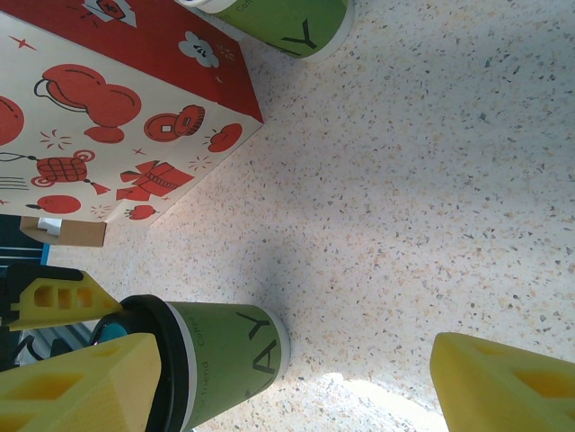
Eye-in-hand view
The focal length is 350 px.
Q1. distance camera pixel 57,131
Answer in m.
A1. 0.25 m

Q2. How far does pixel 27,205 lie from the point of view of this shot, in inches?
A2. 13 in

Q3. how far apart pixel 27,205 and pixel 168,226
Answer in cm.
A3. 13 cm

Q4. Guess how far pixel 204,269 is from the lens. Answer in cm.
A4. 35 cm

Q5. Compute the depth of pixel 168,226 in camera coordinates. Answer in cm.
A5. 40 cm

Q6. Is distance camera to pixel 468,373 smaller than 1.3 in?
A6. no

